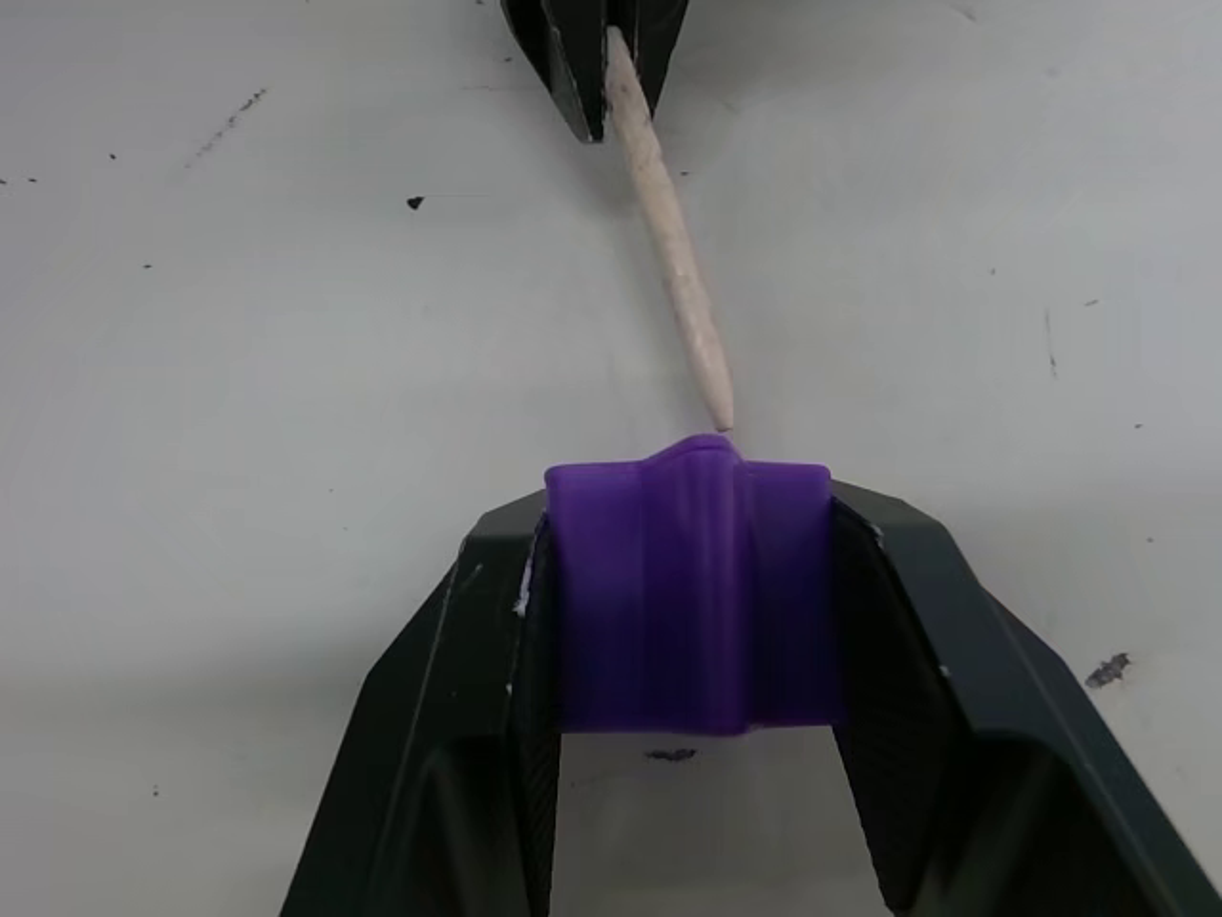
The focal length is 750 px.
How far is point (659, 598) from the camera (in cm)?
7.9
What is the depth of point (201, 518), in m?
0.099
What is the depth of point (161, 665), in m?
0.093
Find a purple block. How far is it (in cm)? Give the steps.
Position in the image: (694, 549)
Opposite edges: (686, 440), (699, 732)
Size in the image = √((699 - 686)² + (732 - 440)²) = 292 px
Physical size ≈ 3.0 cm
Depth = focal length · physical size / size in the image = 750 · 3.0 / 292 = 7.7 cm
